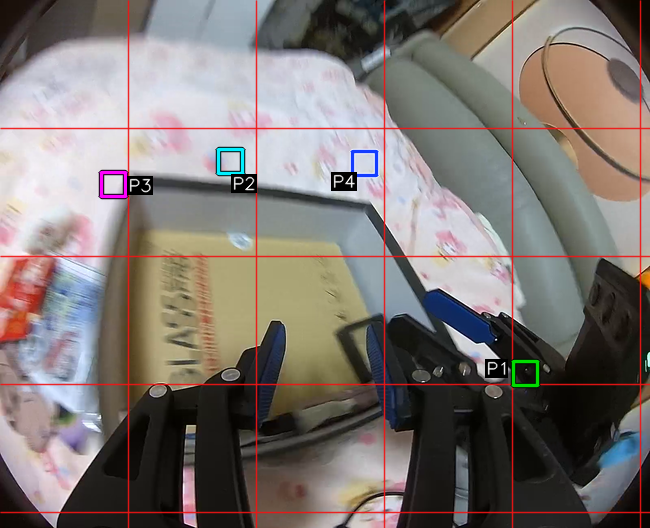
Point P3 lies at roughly 0.309 m from the camera.
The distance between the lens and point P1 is 0.139 m.
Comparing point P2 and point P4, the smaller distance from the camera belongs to point P2.
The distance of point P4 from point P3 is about 0.585 m.
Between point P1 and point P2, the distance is 0.498 m.
